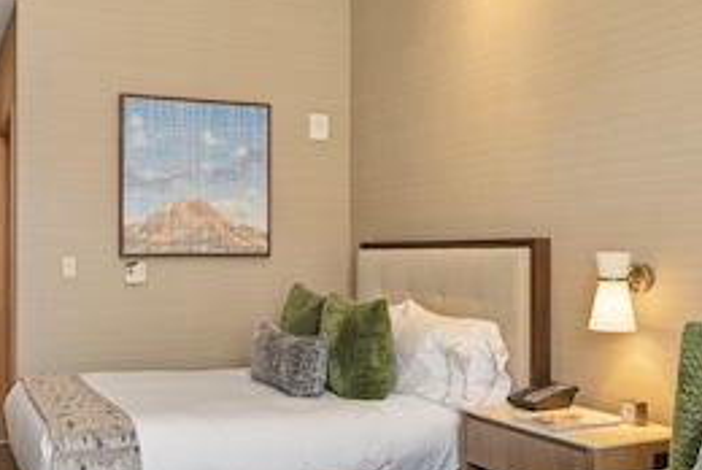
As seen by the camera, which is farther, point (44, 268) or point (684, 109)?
point (44, 268)

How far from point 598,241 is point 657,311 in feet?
1.28

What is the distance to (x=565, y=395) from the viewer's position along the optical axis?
3.31 m

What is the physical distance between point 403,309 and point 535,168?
0.92 meters

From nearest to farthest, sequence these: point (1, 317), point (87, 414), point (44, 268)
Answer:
point (87, 414)
point (44, 268)
point (1, 317)

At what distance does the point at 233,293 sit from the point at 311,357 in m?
1.37

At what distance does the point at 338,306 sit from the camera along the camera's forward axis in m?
3.87

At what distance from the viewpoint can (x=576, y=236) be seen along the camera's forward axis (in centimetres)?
351

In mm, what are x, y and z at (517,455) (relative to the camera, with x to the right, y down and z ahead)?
(597, 810, 3080)

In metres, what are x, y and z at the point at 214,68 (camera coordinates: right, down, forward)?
(-0.83, -0.99, 4.90)

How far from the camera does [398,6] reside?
4770mm

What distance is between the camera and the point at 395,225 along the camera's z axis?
475 cm

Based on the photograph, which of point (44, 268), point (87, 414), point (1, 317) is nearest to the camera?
point (87, 414)

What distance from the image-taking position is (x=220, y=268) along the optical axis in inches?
192

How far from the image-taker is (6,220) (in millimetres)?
5103

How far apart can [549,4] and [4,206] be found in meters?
3.64

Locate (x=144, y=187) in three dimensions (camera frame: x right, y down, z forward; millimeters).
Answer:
(-1201, -270, 4678)

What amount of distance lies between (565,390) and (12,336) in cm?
310

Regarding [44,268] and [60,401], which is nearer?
[60,401]

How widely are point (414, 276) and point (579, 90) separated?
133 centimetres

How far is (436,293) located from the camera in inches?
166

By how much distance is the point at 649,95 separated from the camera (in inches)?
126
